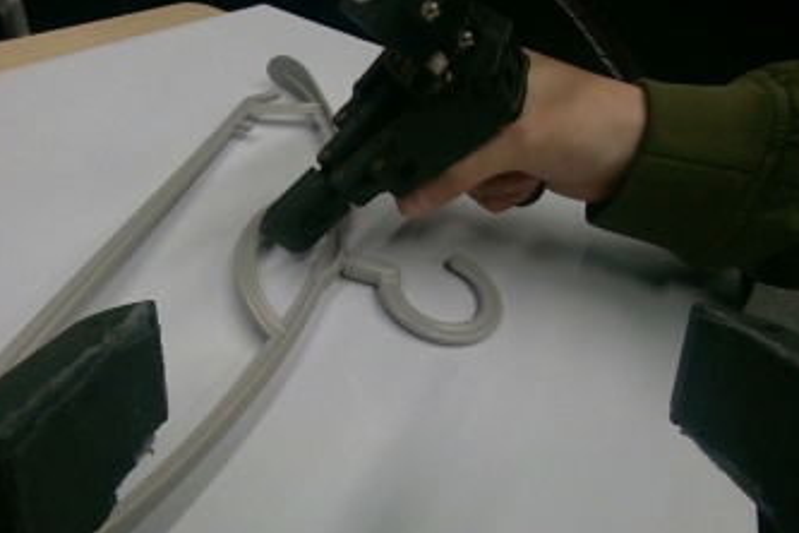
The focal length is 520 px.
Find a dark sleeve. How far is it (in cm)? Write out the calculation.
Position in the image: (752, 188)
Endpoints: (732, 265), (786, 63)
Size in pixels = √((786 - 732)² + (265 - 63)²) = 209 px
Real size ≈ 10.1 cm
Depth = focal length · real size / size in pixels = 520 · 10.1 / 209 = 25.1 cm
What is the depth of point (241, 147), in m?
0.346
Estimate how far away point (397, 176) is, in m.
0.232
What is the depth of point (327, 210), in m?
0.250
